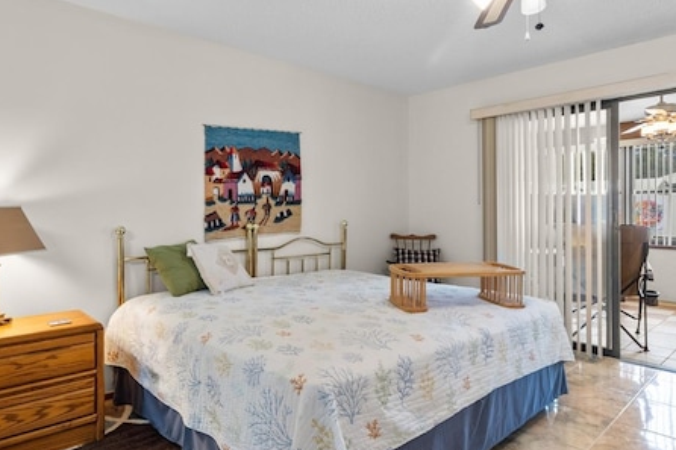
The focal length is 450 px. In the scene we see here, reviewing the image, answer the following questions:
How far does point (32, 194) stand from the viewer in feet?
8.77

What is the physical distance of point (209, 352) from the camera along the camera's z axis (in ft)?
6.61

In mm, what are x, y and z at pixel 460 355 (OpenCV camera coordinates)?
(560, 601, 2092)

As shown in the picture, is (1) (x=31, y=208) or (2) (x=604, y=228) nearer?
(1) (x=31, y=208)

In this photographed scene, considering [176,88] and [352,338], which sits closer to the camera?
[352,338]

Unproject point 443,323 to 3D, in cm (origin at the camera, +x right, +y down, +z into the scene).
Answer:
(53, 50, 228)

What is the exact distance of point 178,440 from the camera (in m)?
2.34

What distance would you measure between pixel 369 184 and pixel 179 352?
9.84ft

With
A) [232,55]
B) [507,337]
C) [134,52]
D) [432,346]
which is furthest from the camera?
[232,55]

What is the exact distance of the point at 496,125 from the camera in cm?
448

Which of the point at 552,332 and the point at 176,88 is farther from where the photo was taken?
the point at 176,88

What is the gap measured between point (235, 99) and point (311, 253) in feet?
5.04

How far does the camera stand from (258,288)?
3178 mm

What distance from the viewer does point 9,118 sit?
260 cm

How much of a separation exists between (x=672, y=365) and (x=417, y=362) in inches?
118

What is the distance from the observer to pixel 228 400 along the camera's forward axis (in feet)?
6.03

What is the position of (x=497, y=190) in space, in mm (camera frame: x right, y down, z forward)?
(1567, -343, 4478)

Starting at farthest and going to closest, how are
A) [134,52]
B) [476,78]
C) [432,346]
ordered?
1. [476,78]
2. [134,52]
3. [432,346]

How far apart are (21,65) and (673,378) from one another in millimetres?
4905

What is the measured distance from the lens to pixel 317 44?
355cm

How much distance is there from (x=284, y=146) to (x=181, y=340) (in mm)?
2182

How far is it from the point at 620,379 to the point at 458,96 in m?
2.96

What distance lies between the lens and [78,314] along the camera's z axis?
104 inches
